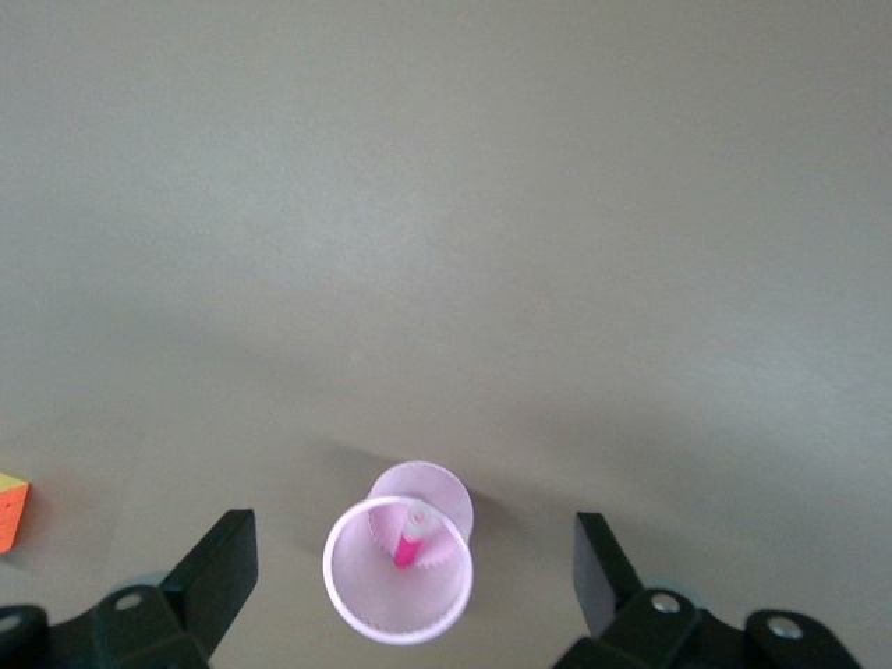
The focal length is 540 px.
How far in the gripper's pointing direction does the pink marker lie beyond the fingertips (centimeters)?
Approximately 14.8 cm.
Is the arm lined up on the pink marker, give or take 3 cm?
No.
